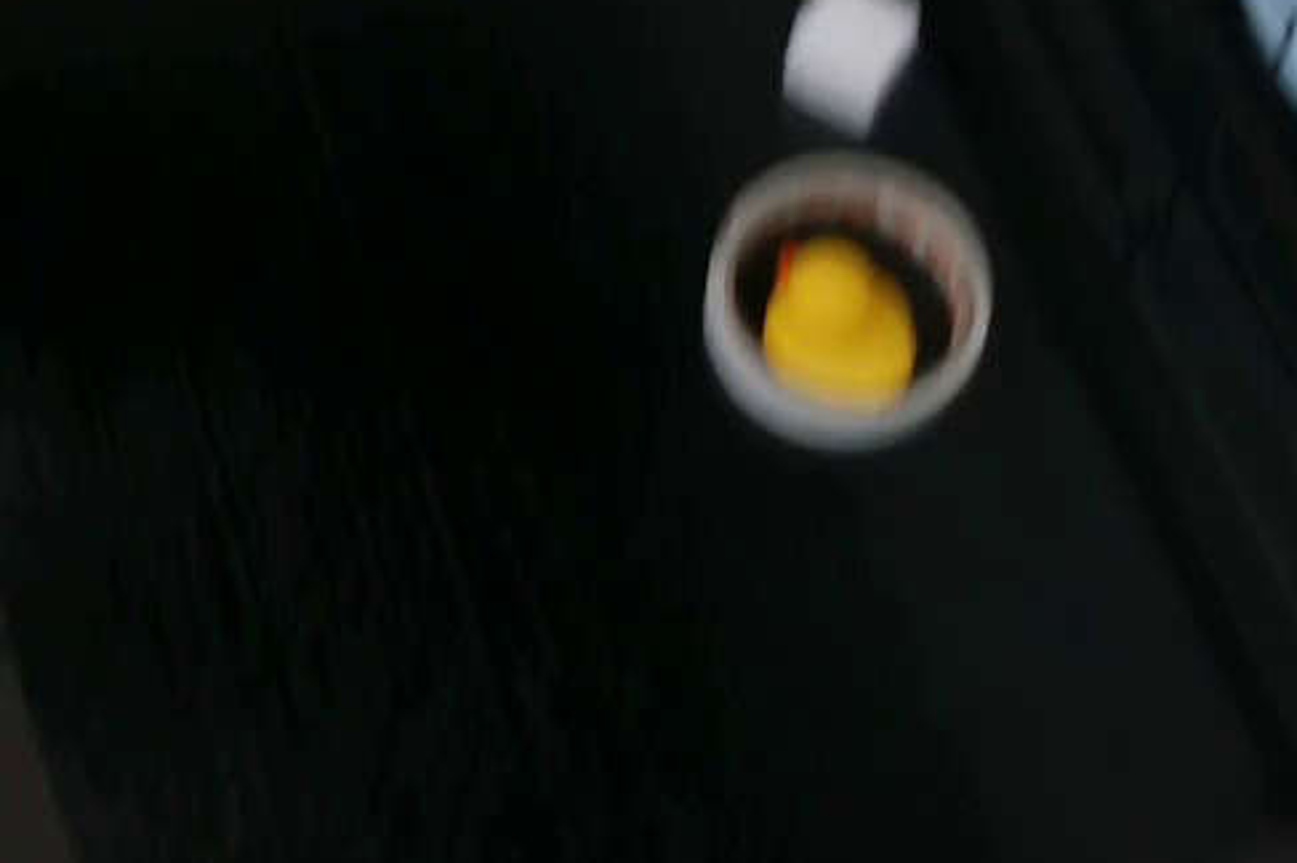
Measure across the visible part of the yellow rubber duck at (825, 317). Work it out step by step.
Actual size ≈ 4.8 cm
Edges: (768, 303), (915, 340)
Size in pixels = √((915 − 768)² + (340 − 303)²) = 152 px
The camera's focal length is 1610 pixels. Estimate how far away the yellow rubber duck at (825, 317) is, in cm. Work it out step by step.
Depth = focal length × actual size / size in pixels = 1610 × 4.8 / 152 = 50.8 cm
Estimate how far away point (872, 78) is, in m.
0.550
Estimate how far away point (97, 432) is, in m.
0.470
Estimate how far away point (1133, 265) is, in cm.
54.6
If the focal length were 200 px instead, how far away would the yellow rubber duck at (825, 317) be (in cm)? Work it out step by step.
Depth = focal length × actual size / size in pixels = 200 × 4.8 / 152 = 6.3 cm
